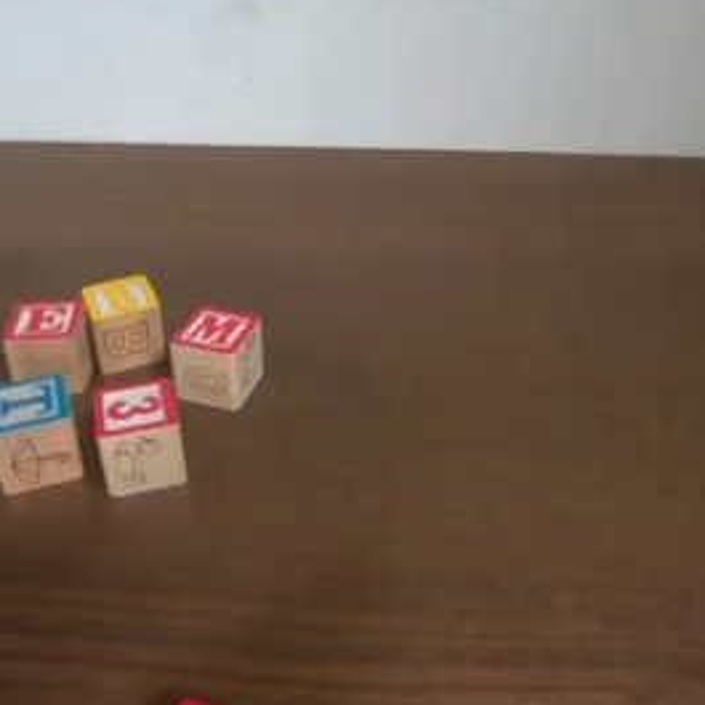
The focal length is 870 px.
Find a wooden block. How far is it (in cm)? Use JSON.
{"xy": [216, 341], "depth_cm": 36.9}
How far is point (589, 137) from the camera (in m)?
0.624
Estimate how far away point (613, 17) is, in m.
0.579
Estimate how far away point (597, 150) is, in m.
0.630
